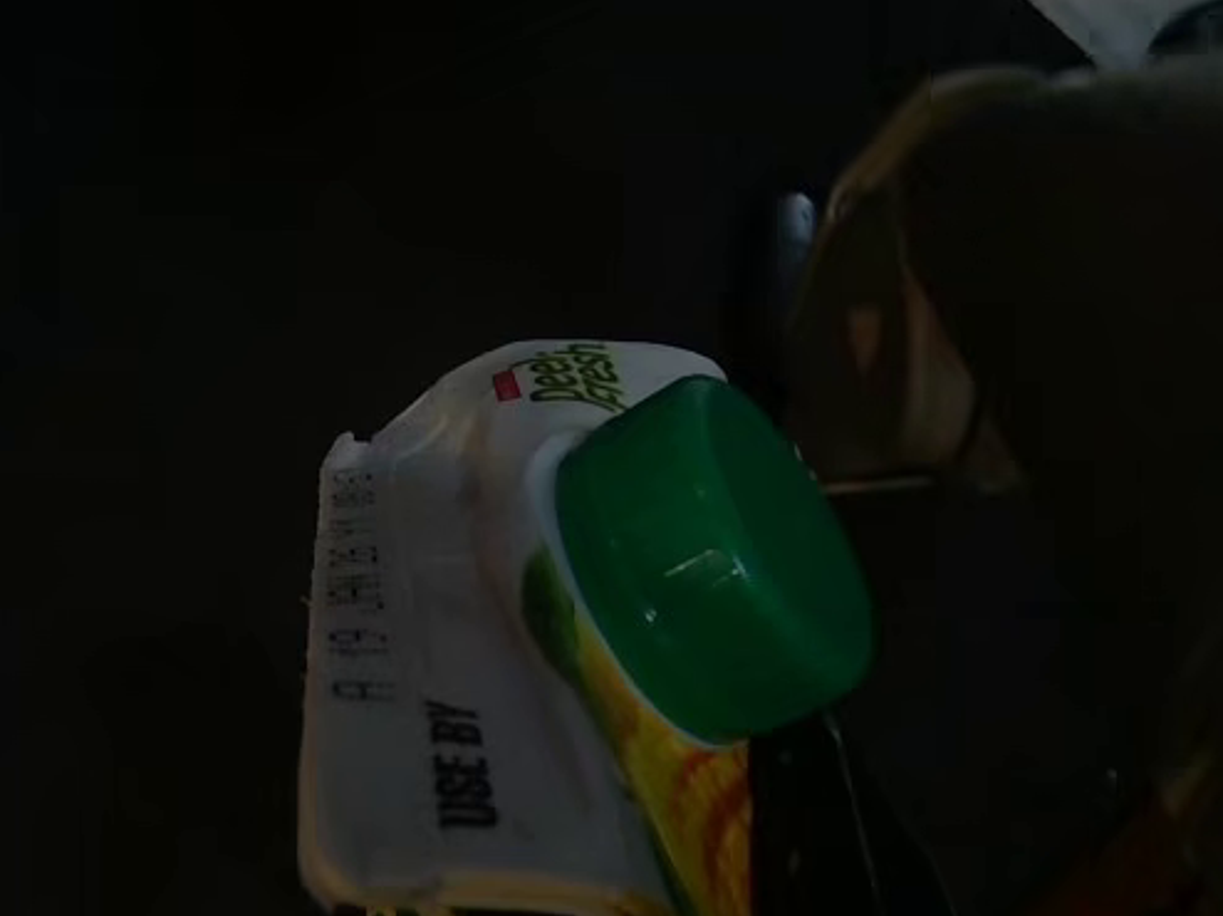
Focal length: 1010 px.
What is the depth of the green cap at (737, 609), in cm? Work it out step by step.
True size ~ 2.5 cm
Edges: (625, 412), (801, 720)
Apparent size = sqrt((801 - 625)**2 + (720 - 412)**2) = 355 px
Depth = focal length * true size / apparent size = 1010 * 2.5 / 355 = 7.1 cm
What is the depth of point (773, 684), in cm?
6.8
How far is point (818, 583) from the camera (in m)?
0.071
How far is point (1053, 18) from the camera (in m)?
0.631
